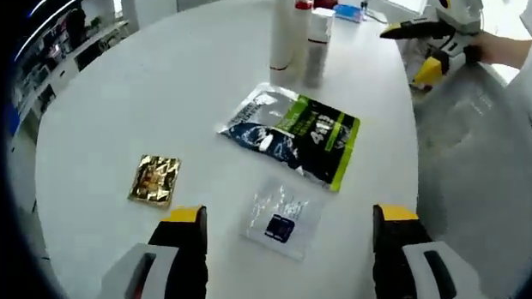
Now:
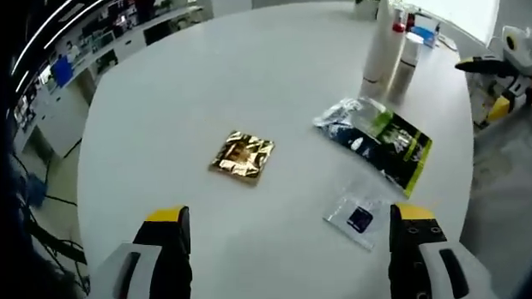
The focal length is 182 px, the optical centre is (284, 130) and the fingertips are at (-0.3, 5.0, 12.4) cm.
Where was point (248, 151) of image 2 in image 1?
[158, 174]
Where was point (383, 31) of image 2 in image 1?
[283, 10]
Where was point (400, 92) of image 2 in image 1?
[316, 74]
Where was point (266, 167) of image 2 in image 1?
[175, 187]
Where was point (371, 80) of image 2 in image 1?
[278, 68]
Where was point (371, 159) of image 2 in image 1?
[284, 158]
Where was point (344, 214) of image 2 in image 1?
[260, 226]
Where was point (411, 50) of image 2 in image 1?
[319, 26]
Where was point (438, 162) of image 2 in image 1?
[369, 143]
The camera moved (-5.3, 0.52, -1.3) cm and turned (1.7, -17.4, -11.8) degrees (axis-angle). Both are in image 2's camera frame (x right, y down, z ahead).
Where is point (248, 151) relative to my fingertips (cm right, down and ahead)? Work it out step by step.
Match in image 1: (158, 174)
Lens distortion: too large to triangulate
Depth ≈ 21.5 cm
Right of the camera = (x − centre x) × depth ÷ focal length = (248 − 284) × 21.5 ÷ 182 = -4.3 cm
Down from the camera = (y − centre y) × depth ÷ focal length = (151 − 130) × 21.5 ÷ 182 = 2.5 cm
From the fingertips = (right, down, depth) − fingertips = (-4.3, 2.5, 21.5) − (-0.3, 5.0, 12.4) = (-4.0, -2.5, 9.1) cm
Between the fingers? no
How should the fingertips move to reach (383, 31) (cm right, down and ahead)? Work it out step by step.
Match in image 1: (283, 10)
Lens distortion: too large to triangulate
Depth ≈ 19.8 cm
Right of the camera ≈ 13.9 cm
Down from the camera ≈ -13.9 cm
From the fingertips = (right, down, depth) − fingertips = (13.9, -13.9, 19.8) − (-0.3, 5.0, 12.4) = (14.2, -18.9, 7.4) cm
Between the fingers? no
